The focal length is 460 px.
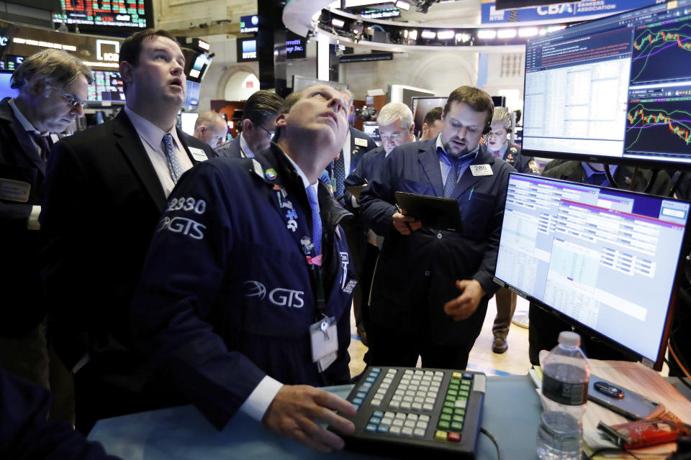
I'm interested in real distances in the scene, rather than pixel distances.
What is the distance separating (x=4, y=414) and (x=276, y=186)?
0.73 m

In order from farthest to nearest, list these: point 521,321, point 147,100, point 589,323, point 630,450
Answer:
point 521,321 > point 147,100 > point 589,323 > point 630,450

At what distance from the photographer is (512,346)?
358 centimetres

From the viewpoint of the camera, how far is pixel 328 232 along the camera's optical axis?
4.23ft

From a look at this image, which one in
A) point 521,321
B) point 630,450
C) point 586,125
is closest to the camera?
point 630,450

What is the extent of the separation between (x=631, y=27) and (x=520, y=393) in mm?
947

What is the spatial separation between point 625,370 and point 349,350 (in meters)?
2.41

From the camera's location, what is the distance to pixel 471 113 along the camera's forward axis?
204 cm

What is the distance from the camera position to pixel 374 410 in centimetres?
94

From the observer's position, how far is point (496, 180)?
2.07 metres

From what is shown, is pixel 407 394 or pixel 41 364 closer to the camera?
pixel 407 394

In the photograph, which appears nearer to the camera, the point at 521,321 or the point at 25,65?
the point at 25,65

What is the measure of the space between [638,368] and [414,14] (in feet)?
46.7

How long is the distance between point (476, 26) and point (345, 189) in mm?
8200

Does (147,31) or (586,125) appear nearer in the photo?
(586,125)

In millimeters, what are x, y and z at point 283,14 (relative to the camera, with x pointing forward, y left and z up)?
(7289, 969, 3405)

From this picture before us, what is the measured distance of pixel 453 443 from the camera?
847mm

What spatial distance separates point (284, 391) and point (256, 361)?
23 centimetres

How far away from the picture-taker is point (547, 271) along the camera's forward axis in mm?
1259

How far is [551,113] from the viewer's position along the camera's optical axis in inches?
56.6

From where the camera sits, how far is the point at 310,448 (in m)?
0.89

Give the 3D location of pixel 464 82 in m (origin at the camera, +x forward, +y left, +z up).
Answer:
(13.52, -3.48, 4.32)

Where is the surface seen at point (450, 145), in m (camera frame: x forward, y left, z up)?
(2.10, -0.48, 0.38)
